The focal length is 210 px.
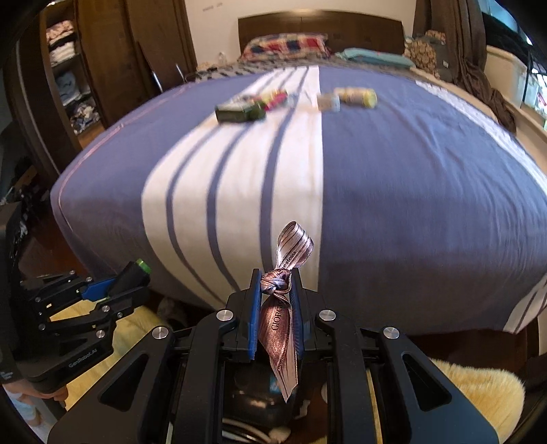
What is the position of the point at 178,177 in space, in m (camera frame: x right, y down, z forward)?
(-0.103, -0.053, 0.210)

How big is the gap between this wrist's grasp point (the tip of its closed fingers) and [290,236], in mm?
32

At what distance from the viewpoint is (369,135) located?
207mm

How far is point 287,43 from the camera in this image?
1102mm

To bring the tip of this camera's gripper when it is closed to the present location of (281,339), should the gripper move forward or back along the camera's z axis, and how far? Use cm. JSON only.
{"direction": "back", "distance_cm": 3.3}

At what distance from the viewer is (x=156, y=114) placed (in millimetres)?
475

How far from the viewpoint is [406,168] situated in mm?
167

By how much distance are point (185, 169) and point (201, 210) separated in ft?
0.199

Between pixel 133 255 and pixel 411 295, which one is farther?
pixel 133 255

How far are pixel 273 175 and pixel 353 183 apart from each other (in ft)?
0.232

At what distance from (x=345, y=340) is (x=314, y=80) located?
0.612 metres

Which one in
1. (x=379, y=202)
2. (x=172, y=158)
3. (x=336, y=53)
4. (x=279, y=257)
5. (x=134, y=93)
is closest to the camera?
(x=279, y=257)

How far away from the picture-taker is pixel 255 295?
0.298ft

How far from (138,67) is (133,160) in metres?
1.591

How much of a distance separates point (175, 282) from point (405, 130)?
397 mm

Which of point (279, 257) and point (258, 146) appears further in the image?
point (258, 146)

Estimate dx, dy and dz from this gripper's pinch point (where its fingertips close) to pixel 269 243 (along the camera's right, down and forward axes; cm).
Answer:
(-0.4, -2.1, 5.2)

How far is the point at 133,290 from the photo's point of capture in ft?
0.484

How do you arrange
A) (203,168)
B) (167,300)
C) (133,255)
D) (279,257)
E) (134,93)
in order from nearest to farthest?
(279,257) → (203,168) → (133,255) → (167,300) → (134,93)

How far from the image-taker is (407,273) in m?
0.156

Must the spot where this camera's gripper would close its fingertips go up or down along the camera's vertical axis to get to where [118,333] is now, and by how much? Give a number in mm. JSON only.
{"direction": "down", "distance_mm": 176}

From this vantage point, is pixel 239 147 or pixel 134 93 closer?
pixel 239 147

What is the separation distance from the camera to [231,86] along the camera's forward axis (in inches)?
21.81

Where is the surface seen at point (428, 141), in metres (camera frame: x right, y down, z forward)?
(0.189, -0.102, 0.191)

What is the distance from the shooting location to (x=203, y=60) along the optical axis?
160.6 centimetres

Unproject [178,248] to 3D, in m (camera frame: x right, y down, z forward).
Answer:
(-0.104, 0.026, 0.217)

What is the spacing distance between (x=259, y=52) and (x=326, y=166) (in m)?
1.599
